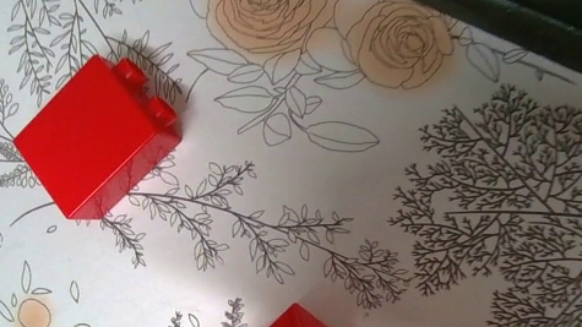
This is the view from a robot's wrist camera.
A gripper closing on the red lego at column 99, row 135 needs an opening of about 0.04 m.
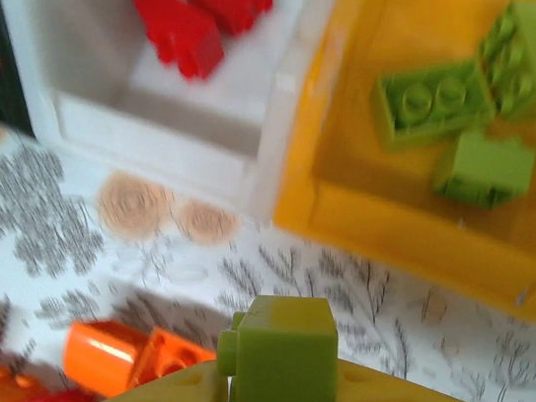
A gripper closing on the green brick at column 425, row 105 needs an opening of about 0.03 m.
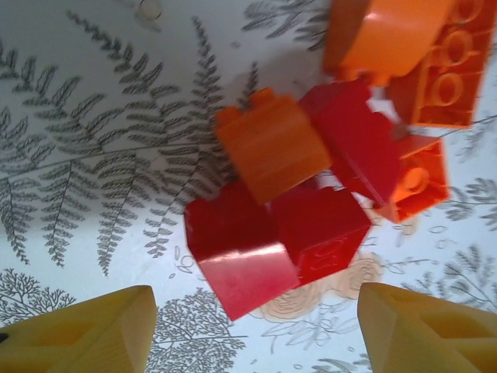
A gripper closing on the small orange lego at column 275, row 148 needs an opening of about 0.03 m.
